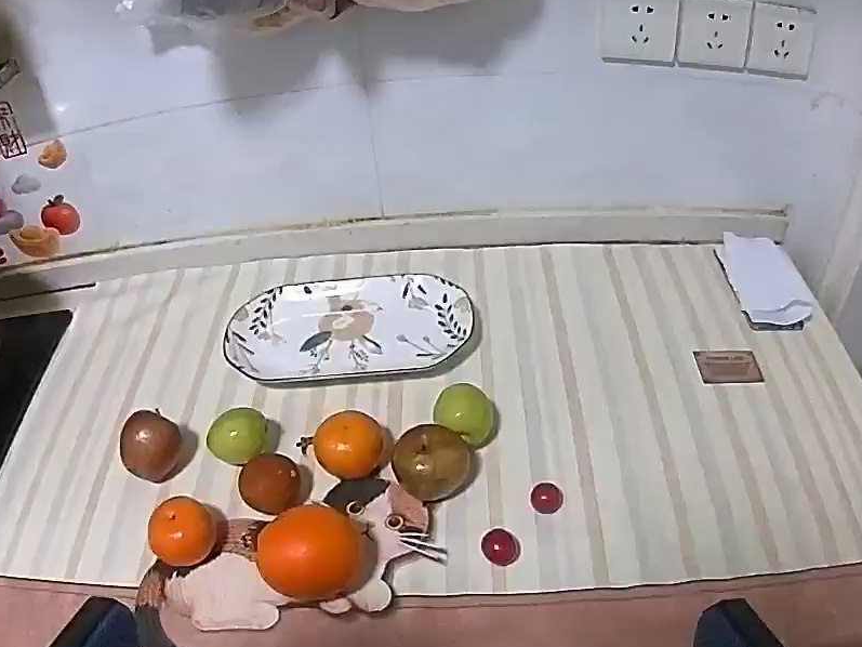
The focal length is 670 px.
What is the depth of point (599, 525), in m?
0.563
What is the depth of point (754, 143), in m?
0.716
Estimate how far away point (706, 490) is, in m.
0.576
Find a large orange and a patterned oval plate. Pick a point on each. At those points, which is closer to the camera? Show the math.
Large orange: at (309, 553), depth: about 49.9 cm
Patterned oval plate: at (399, 324), depth: about 74.3 cm
Comparison: 49.9 < 74.3
Closer to the camera: large orange
